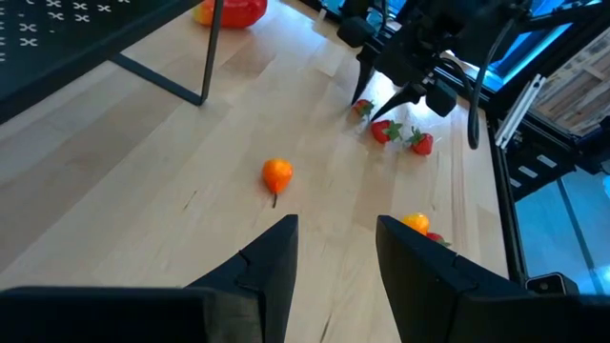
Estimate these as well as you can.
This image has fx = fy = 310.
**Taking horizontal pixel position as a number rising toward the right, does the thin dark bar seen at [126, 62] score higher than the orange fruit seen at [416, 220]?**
no

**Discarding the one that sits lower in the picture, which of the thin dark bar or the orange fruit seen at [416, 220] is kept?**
the thin dark bar

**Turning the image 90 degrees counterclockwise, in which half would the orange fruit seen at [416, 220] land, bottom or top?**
top

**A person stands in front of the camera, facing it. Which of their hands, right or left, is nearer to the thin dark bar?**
right

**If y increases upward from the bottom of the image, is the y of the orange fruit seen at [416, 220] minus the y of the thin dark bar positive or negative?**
negative

